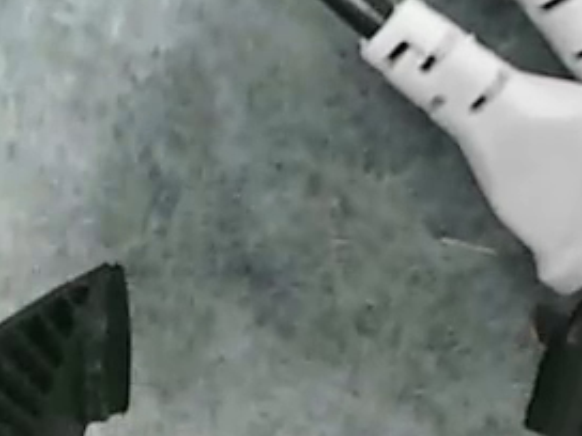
**Question:** what is distance of the spot at pixel x=129, y=95 to the camera
A rough figure will do. Reply in plain English.
**Answer:** The spot at pixel x=129, y=95 sits 5 in from the camera.

**Question:** Depth estimate for the spot at pixel x=544, y=229, please. A rough figure will do. Reply in plain English.
**Answer:** The spot at pixel x=544, y=229 has a depth from the camera of 5 in.

**Question:** What distance is the spot at pixel x=508, y=172 from the camera at? A rough figure will do. Reply in plain English.
**Answer:** The distance from the camera to the spot at pixel x=508, y=172 is 5 in.

**Question:** Is the spot at pixel x=86, y=366 or is the spot at pixel x=435, y=182 the farther one from the camera? Reply in plain English.
**Answer:** Ranking the spot at pixel x=86, y=366 and the spot at pixel x=435, y=182 by depth, the farther comes out as the spot at pixel x=435, y=182.

**Question:** Under 3.8 in from the camera, the spot at pixel x=334, y=325? (Y/N)
**Answer:** N.

**Question:** How far off is the spot at pixel x=396, y=300 from the spot at pixel x=508, y=172? A rough figure will do. Reply in plain English.
**Answer:** The direct distance between the spot at pixel x=508, y=172 and the spot at pixel x=396, y=300 works out to 1 in.

